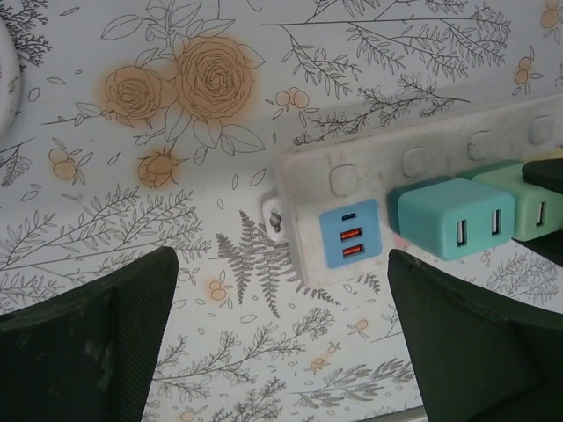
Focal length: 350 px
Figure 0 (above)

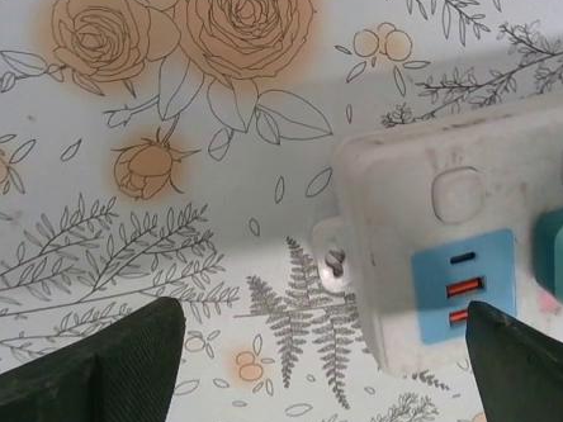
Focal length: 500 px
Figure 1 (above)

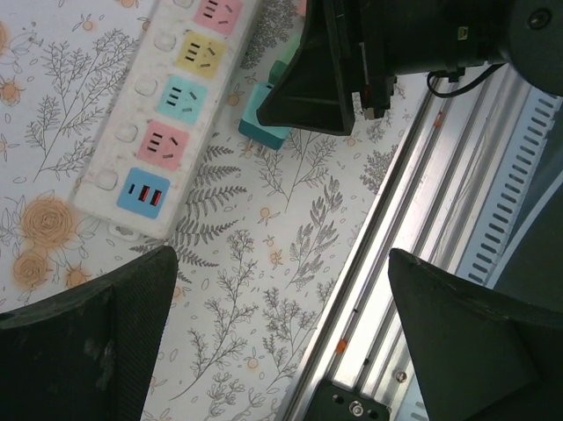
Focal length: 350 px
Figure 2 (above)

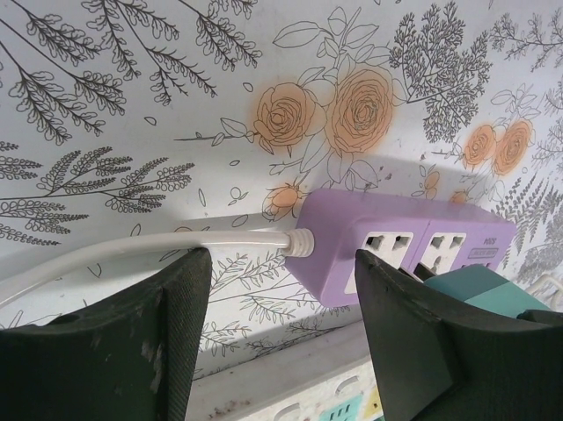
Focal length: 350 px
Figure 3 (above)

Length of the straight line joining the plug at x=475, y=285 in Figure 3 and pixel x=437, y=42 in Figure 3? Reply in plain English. 11.7 cm
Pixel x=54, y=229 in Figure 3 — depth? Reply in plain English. Looks like 11.8 cm.
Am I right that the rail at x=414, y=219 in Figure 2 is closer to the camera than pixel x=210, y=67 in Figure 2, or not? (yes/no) No
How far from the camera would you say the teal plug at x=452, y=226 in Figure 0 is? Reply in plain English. That's 14.8 cm.
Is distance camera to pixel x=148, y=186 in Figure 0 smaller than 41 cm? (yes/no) Yes
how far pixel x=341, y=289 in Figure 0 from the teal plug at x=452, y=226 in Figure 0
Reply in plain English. Estimated: 10.3 cm.
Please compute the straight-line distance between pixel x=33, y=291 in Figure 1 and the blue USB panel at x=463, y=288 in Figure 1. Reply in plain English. I get 14.0 cm.
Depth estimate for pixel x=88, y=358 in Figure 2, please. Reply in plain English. Close to 8.3 cm.
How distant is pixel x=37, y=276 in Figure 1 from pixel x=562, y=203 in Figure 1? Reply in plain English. They're about 16.9 cm apart.
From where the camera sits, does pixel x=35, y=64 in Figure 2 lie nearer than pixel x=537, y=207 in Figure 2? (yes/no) Yes
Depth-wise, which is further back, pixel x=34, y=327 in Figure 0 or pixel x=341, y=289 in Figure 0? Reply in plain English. Pixel x=341, y=289 in Figure 0 is the more distant one.
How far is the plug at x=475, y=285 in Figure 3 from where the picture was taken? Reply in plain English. The depth is 11.7 cm.
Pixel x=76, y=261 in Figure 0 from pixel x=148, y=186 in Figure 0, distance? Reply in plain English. Approximately 5.8 cm.
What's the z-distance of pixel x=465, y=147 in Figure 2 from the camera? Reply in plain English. Looks like 34.4 cm.
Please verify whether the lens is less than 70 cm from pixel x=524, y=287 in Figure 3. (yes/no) Yes
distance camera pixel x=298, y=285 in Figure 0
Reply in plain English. Its depth is about 22.6 cm.
